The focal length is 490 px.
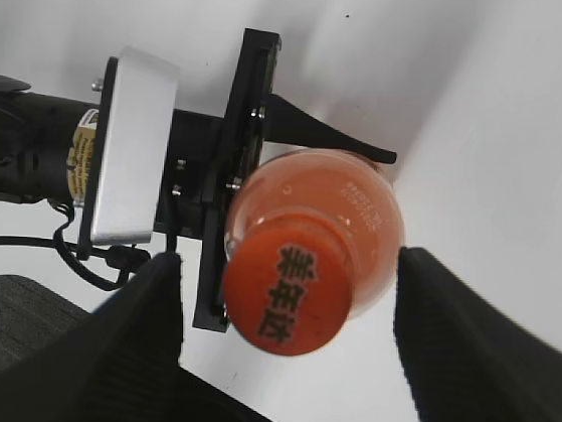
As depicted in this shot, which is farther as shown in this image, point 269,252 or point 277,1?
point 277,1

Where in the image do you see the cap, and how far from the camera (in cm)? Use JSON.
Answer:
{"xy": [289, 296], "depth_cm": 10.9}

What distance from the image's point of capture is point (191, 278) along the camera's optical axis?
375mm

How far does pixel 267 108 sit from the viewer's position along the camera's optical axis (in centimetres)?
24.4

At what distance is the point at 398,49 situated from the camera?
1.060 feet

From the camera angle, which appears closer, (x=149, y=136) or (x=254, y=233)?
(x=254, y=233)

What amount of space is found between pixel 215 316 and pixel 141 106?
5.12 inches

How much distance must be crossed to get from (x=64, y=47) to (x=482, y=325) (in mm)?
376

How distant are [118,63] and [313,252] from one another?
0.115m

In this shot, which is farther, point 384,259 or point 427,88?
point 427,88

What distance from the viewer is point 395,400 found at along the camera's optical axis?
1.172 ft

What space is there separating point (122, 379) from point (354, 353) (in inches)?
11.56

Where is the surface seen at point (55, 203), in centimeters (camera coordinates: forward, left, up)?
(27.6, 12.3, 0.4)

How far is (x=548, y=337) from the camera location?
33.0 centimetres

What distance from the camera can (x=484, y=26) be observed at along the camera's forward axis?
0.310 m

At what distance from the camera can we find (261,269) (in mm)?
110

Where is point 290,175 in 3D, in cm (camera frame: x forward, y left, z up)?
(15.5, -0.3, 1.1)

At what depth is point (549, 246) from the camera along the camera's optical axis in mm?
321
